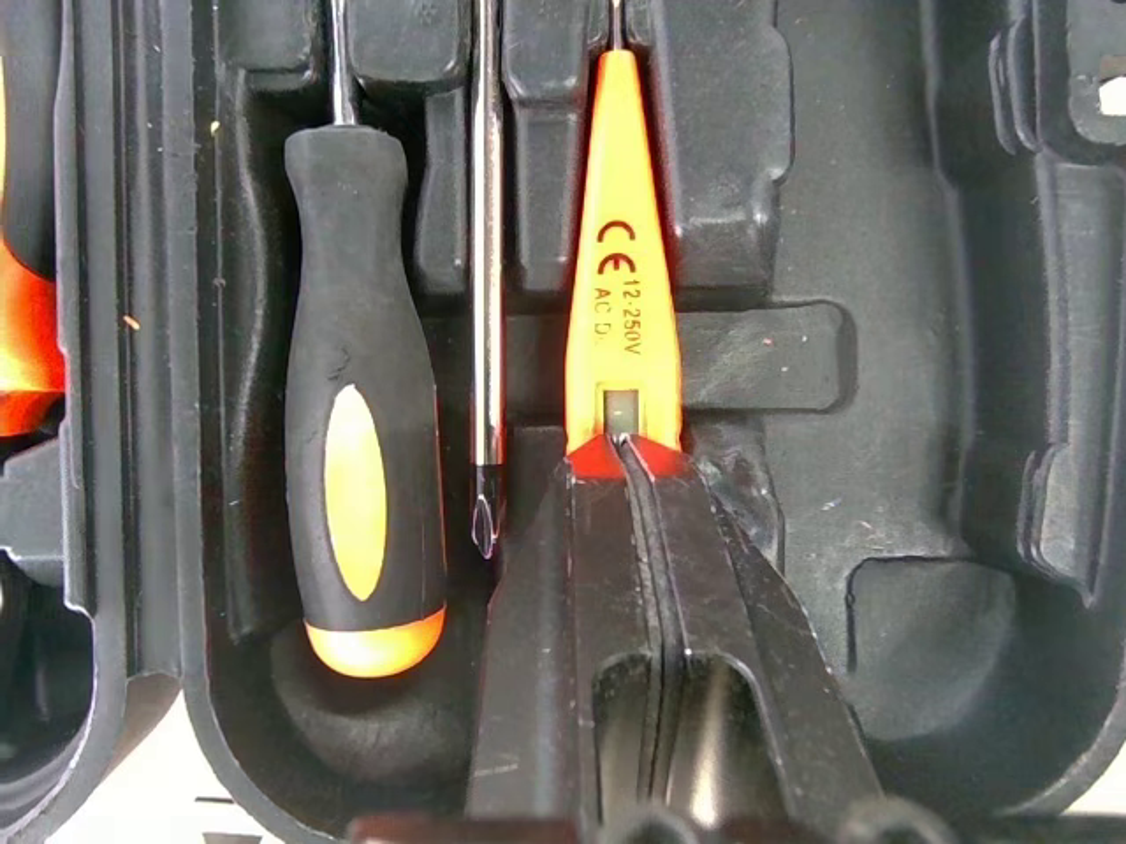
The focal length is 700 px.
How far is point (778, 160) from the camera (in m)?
0.10
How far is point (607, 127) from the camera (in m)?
0.11
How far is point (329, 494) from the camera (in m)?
0.10
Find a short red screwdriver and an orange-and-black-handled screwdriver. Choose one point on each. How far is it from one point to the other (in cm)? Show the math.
Short red screwdriver: pixel (616, 264), depth ≈ 10.6 cm
Orange-and-black-handled screwdriver: pixel (361, 477), depth ≈ 10.2 cm
Offset in the image plane ≈ 5.0 cm
Depth offset = 10.6 − 10.2 = 0.4 cm
Total distance = √(offset in the image plane² + depth offset²) = √(5.0² + 0.4²) = 5.0 cm
